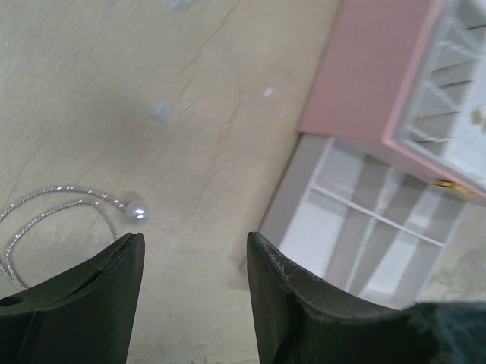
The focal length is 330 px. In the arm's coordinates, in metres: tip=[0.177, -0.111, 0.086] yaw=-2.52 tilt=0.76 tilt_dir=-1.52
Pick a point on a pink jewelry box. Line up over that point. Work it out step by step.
Pink jewelry box: pixel (397, 119)
Spot straight below the gripper: (146, 201)
Gap right in the image ≈ 0.124 m
Gap up in the image ≈ 0.054 m
Image right, in the arm's axes = (cos(yaw), sin(yaw)) = (cos(-2.52), sin(-2.52)) = (-0.813, -0.582)
Image up, in the arm's axes = (-sin(yaw), cos(yaw)) = (0.582, -0.813)
Move = gap right × image right + gap up × image up = 0.124 × (-0.813, -0.582) + 0.054 × (0.582, -0.813) = (-0.069, -0.116) m
New position = tip + move = (0.177, -0.111) + (-0.069, -0.116) = (0.108, -0.227) m
Length of the move = √((-0.069)² + (-0.116)²) = 0.135 m
Lined up already (within 0.02 m)? 0.135 ≥ 0.02, so no
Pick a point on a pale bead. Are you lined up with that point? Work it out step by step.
Pale bead: pixel (136, 211)
Spot straight below the gripper: (146, 201)
Gap right in the image ≈ -0.008 m
Gap up in the image ≈ -0.006 m
Image right, in the arm's axes = (cos(yaw), sin(yaw)) = (cos(-2.52), sin(-2.52)) = (-0.813, -0.582)
Image up, in the arm's axes = (-sin(yaw), cos(yaw)) = (0.582, -0.813)
Move = gap right × image right + gap up × image up = -0.008 × (-0.813, -0.582) + (-0.006) × (0.582, -0.813) = (0.003, 0.010) m
New position = tip + move = (0.177, -0.111) + (0.003, 0.010) = (0.180, -0.101) m
Length of the move = √(0.003² + 0.010²) = 0.010 m
Lined up (within 0.02 m)? 0.010 < 0.02, so yes
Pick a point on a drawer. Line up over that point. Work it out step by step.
Drawer: pixel (359, 221)
Spot straight below the gripper: (146, 201)
Gap right in the image ≈ 0.181 m
Gap up in the image ≈ -0.035 m
Image right, in the arm's axes = (cos(yaw), sin(yaw)) = (cos(-2.52), sin(-2.52)) = (-0.813, -0.582)
Image up, in the arm's axes = (-sin(yaw), cos(yaw)) = (0.582, -0.813)
Move = gap right × image right + gap up × image up = 0.181 × (-0.813, -0.582) + (-0.035) × (0.582, -0.813) = (-0.168, -0.077) m
New position = tip + move = (0.177, -0.111) + (-0.168, -0.077) = (0.009, -0.188) m
Length of the move = √((-0.168)² + (-0.077)²) = 0.185 m
Lined up already (within 0.02 m)? 0.185 ≥ 0.02, so no
